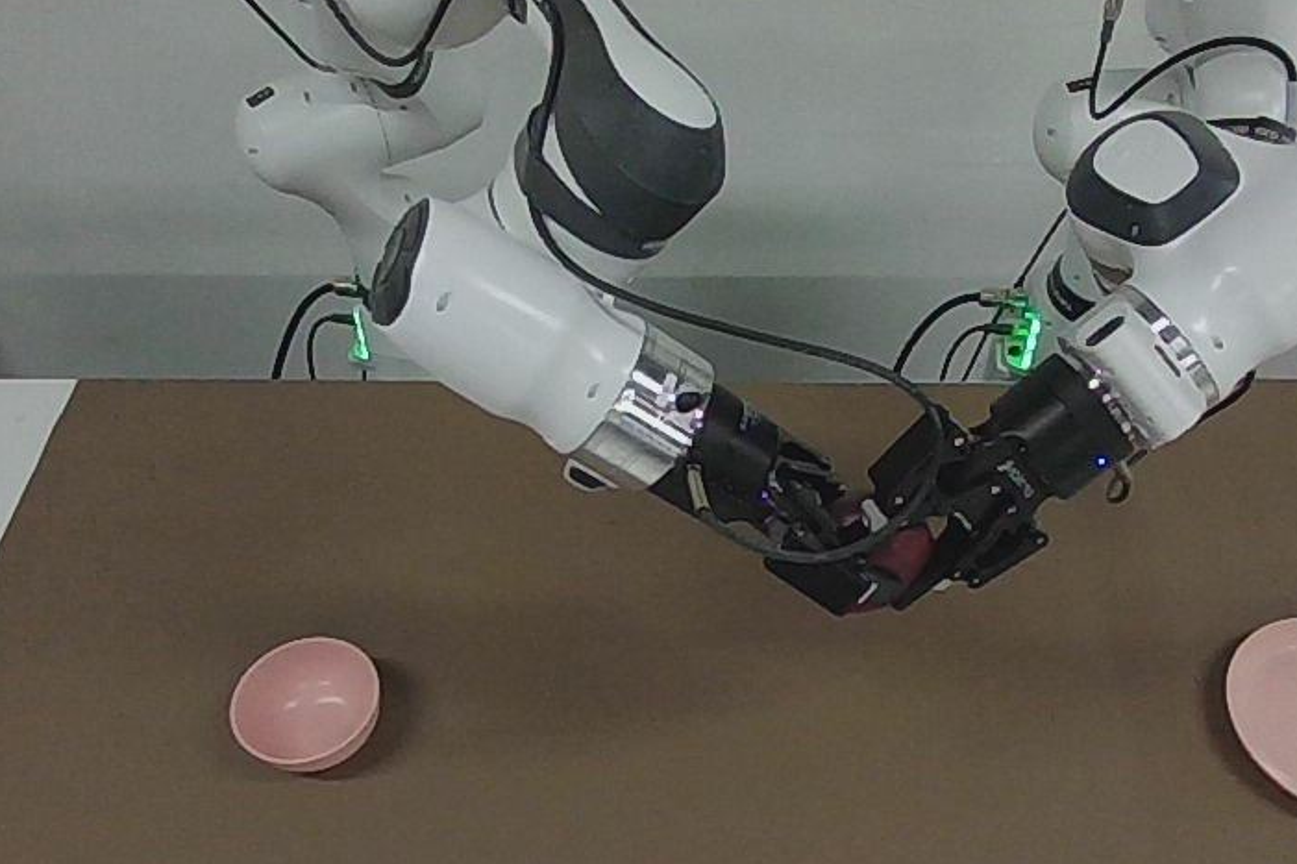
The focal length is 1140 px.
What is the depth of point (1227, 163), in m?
0.62
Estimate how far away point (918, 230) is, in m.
1.86
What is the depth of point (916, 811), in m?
0.94
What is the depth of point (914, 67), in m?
1.63
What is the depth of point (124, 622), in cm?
104.5
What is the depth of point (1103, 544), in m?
1.11
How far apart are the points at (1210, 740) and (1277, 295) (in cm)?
49.0
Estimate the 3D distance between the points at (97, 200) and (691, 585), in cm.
132.7
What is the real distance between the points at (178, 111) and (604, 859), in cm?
138.3
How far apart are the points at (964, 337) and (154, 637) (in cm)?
99.1
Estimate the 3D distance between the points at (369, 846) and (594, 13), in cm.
64.5
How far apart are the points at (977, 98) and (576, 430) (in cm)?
131.9
